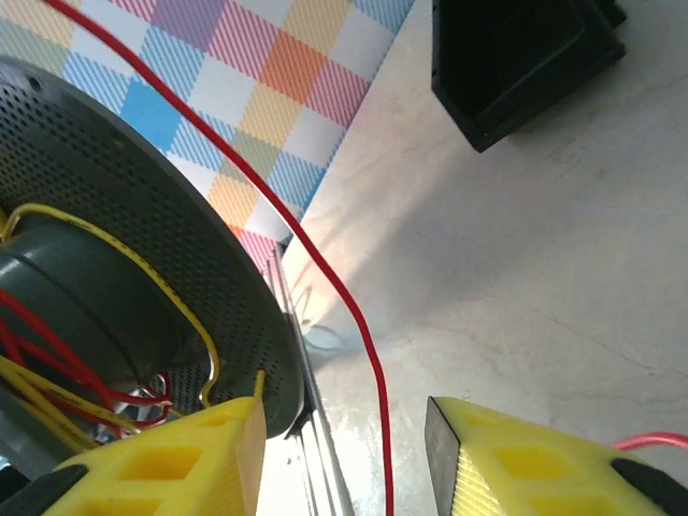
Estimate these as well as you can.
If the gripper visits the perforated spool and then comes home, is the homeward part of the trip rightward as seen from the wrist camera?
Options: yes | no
yes
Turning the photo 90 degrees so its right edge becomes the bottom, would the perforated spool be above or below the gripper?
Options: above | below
above
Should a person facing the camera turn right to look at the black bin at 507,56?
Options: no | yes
no
